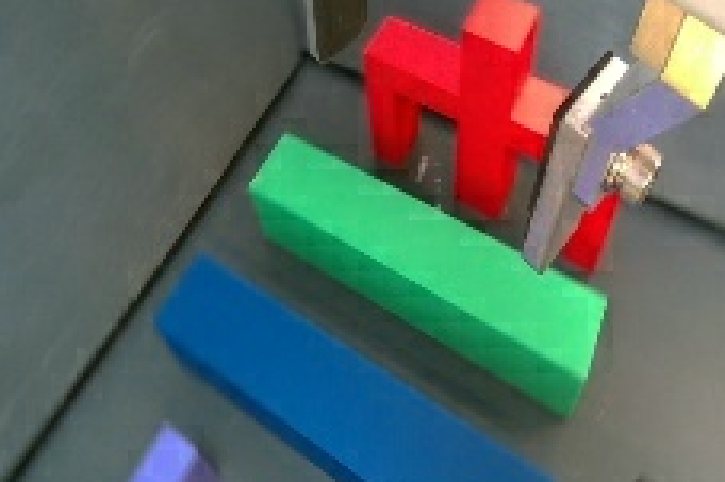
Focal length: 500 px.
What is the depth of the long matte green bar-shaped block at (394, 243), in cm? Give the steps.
True size ~ 19.6 cm
Endpoints: (266, 166), (591, 361)
Size in pixels = sqrt((591 - 266)**2 + (361 - 166)**2) = 379 px
Distance from the camera = focal length * true size / size in pixels = 500 * 19.6 / 379 = 25.9 cm
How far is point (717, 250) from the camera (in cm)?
30.1
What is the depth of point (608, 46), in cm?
31.3
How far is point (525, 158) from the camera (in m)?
0.342
